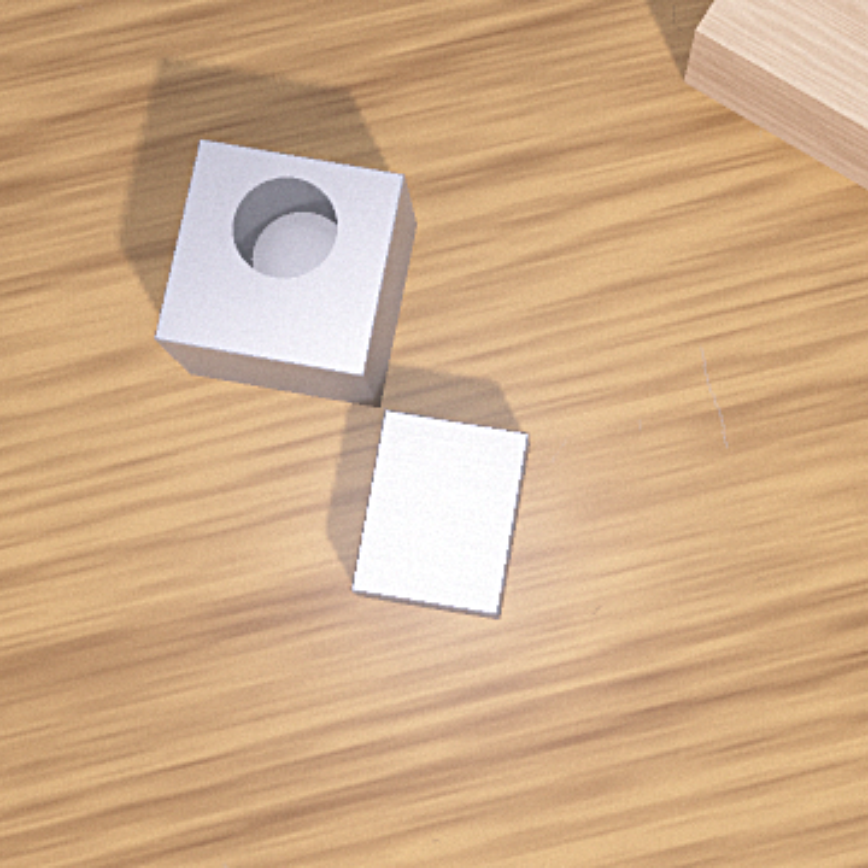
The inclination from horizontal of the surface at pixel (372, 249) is 1°.
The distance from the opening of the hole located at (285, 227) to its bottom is 3.6cm.
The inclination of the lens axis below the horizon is 79°.
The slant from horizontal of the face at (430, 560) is 0°.
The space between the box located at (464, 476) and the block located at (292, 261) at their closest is 0.7cm.
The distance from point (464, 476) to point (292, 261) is 9.8cm.
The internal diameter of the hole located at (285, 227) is 3.4cm.
